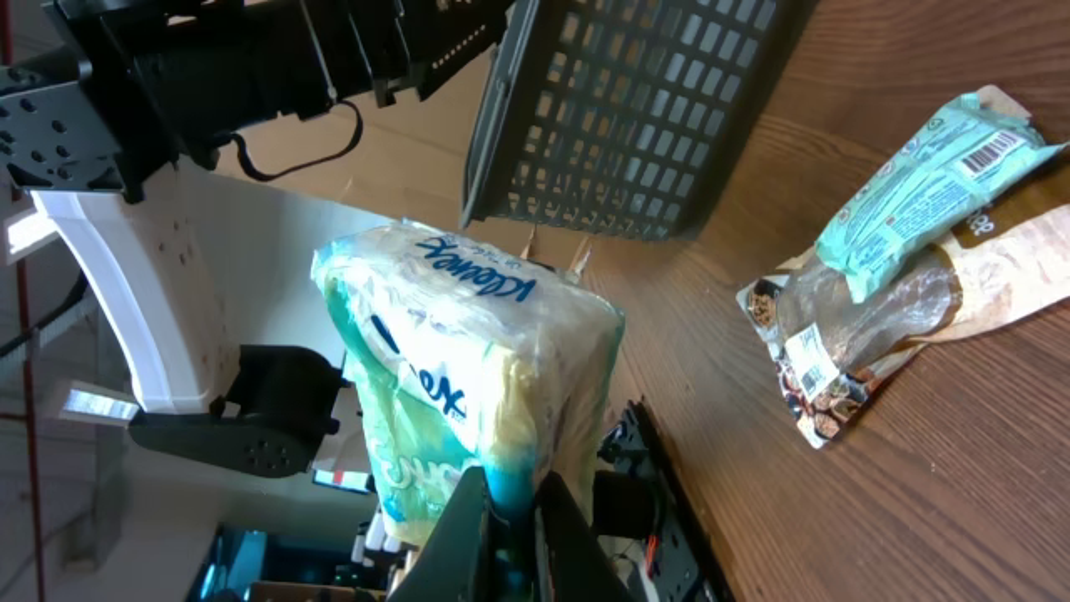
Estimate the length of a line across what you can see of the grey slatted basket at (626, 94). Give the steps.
Actual size ≈ 35.2 cm
Edges: (481, 102), (753, 121)
Size in the image = √((753 - 481)² + (121 - 102)²) = 273 px
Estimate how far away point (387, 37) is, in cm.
28.6
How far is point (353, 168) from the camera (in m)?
0.854
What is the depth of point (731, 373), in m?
0.530
